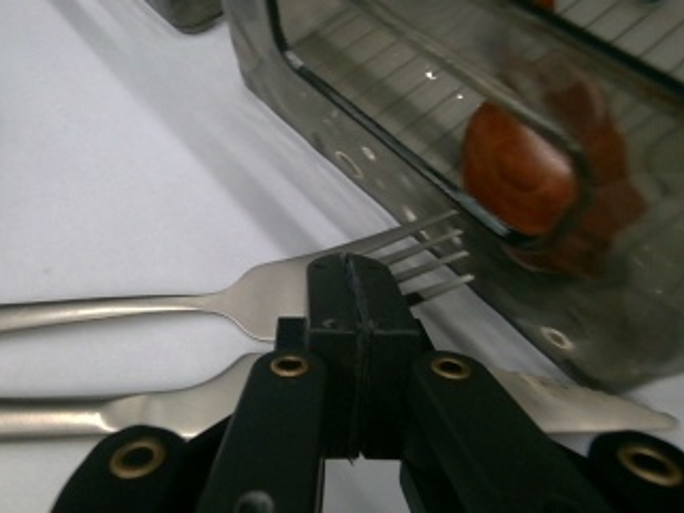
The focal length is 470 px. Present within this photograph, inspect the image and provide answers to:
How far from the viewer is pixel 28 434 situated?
0.11 meters

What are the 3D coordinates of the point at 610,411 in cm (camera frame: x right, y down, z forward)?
(5.8, 3.4, 10.7)

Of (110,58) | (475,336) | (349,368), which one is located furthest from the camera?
(110,58)

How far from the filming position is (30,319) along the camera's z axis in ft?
0.41

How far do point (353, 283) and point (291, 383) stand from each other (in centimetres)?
2.9

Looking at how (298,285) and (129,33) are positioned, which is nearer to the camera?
(298,285)

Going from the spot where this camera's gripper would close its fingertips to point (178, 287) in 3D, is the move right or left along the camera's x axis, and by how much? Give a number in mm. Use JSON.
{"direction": "left", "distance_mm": 44}

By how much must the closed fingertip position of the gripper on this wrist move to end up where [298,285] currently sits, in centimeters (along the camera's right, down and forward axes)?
(-0.9, -0.1, 1.1)

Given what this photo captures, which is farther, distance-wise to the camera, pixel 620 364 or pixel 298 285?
pixel 298 285

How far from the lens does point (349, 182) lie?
0.466ft

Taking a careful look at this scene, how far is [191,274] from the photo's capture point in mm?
130

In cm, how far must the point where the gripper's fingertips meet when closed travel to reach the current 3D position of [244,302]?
2.8

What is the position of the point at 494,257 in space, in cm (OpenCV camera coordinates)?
(3.4, 0.0, 10.7)

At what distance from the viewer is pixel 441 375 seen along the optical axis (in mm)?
71

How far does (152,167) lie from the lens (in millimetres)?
148

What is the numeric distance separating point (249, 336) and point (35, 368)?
60 millimetres

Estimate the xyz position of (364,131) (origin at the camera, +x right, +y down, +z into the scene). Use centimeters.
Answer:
(0.5, -3.1, 11.6)

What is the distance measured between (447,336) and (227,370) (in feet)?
0.18

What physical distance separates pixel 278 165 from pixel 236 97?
1.37 inches

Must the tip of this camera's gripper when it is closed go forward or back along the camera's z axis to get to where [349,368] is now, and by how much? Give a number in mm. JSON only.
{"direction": "back", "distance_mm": 37}

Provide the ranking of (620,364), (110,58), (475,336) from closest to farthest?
1. (620,364)
2. (475,336)
3. (110,58)

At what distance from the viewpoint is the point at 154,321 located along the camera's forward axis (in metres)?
0.12

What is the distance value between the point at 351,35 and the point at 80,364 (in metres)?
0.11

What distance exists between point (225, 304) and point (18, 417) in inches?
2.38

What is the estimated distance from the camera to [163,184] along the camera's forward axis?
0.474 feet

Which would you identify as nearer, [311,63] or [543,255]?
[543,255]

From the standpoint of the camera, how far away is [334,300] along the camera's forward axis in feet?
0.28
